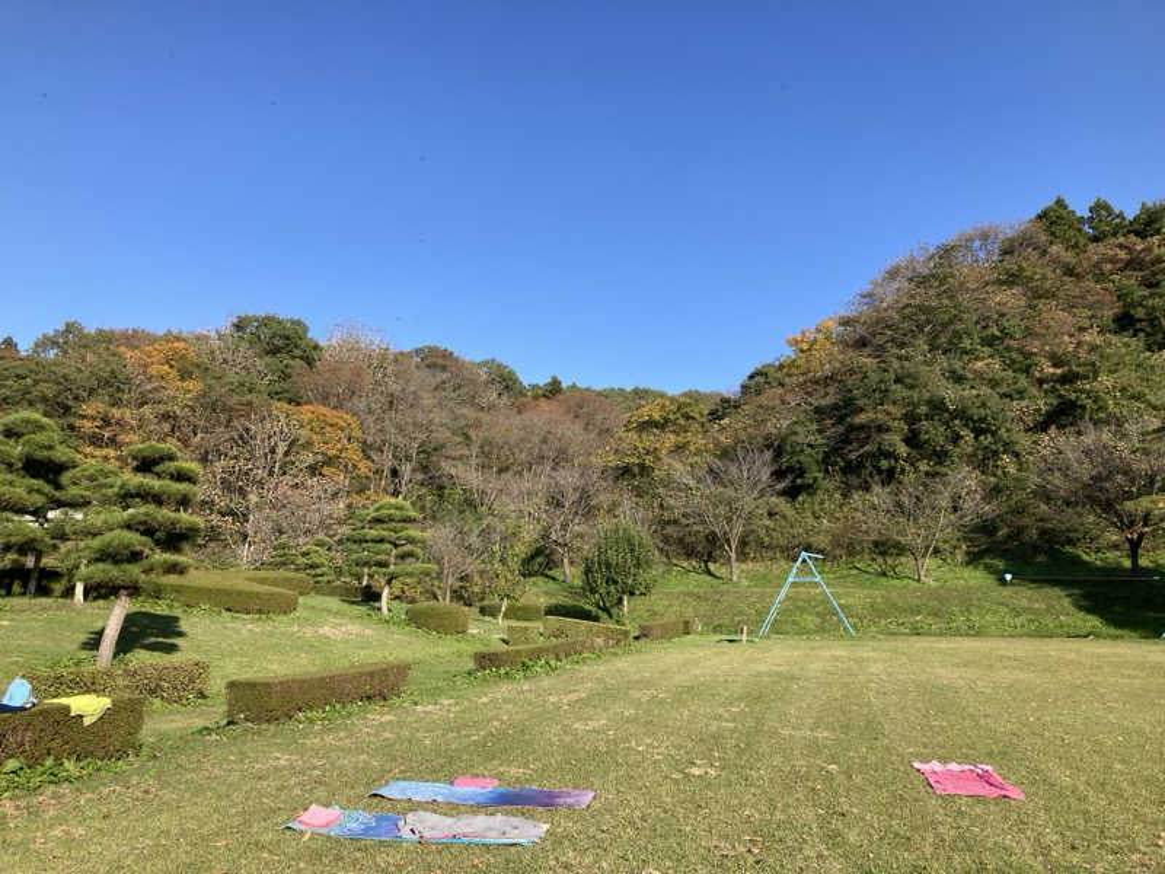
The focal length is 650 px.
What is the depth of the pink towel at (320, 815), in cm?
489.1
